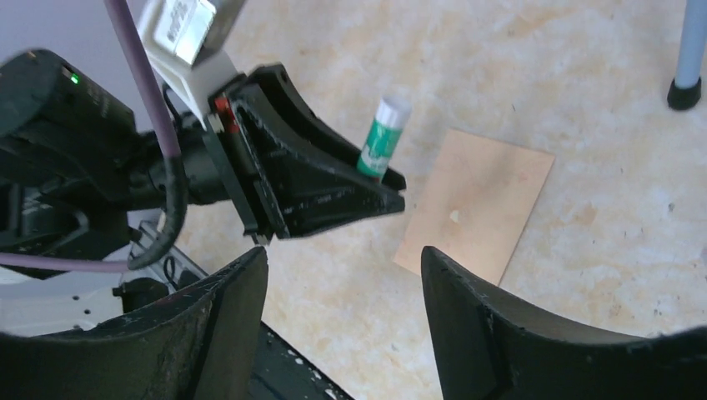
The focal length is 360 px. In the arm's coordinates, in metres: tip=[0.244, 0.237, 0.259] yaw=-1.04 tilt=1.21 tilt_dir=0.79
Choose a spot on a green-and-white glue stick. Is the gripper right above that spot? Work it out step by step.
Green-and-white glue stick: at (393, 112)
Going straight down, the gripper lands at: (492, 278)
Offset right in the picture ≈ 0.004 m
Offset up in the picture ≈ 0.081 m
Picture right, in the arm's axes = (cos(yaw), sin(yaw)) = (cos(-1.04), sin(-1.04)) = (0.506, -0.862)
Picture up, in the arm's axes = (-sin(yaw), cos(yaw)) = (0.862, 0.506)
Move = offset right × picture right + offset up × picture up = 0.004 × (0.506, -0.862) + 0.081 × (0.862, 0.506) = (0.072, 0.038) m
Target = tip + move = (0.244, 0.237) + (0.072, 0.038) = (0.316, 0.275) m
Length of the move = √(0.072² + 0.038²) = 0.081 m
Lined up (within 0.02 m)? 0.081 ≥ 0.02, so no
